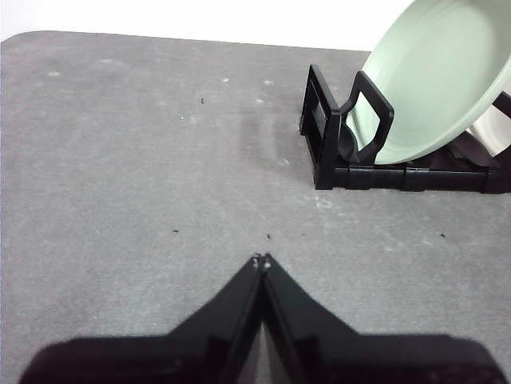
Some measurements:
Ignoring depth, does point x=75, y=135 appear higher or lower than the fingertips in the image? Point x=75, y=135 is higher in the image.
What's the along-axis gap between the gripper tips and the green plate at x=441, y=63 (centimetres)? Roughly 24.9 centimetres.
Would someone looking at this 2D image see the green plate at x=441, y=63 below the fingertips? No.
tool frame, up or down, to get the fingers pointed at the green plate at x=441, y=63 You'd move up.
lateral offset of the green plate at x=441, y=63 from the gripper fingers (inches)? 6.7 inches to the right or so.
